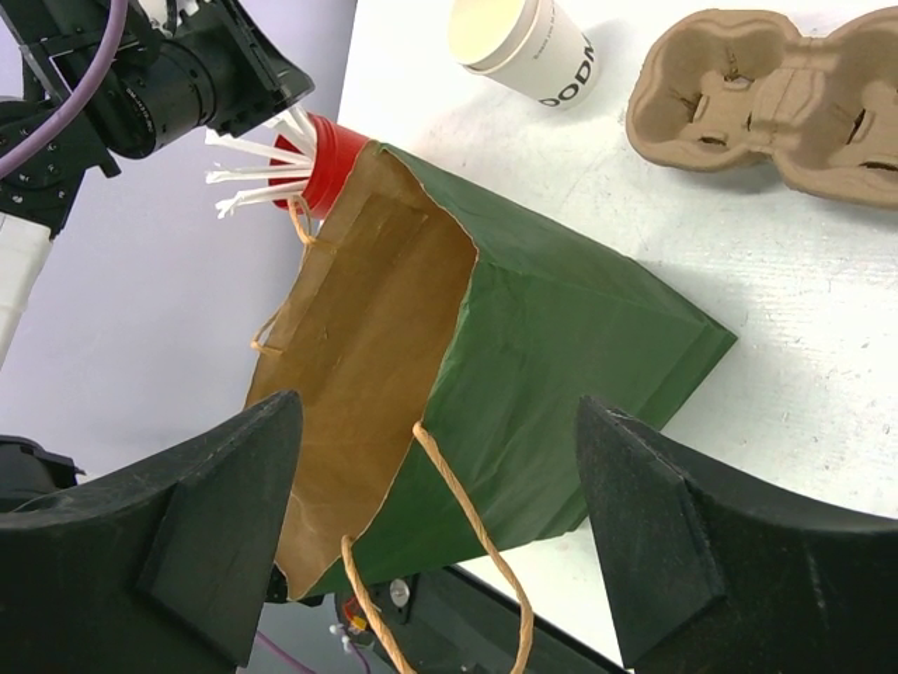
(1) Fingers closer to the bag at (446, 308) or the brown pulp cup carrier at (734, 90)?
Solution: the bag
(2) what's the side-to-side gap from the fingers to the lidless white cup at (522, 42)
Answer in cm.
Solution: 6.2 centimetres right
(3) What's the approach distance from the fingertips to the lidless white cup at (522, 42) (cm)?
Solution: 36.2 centimetres
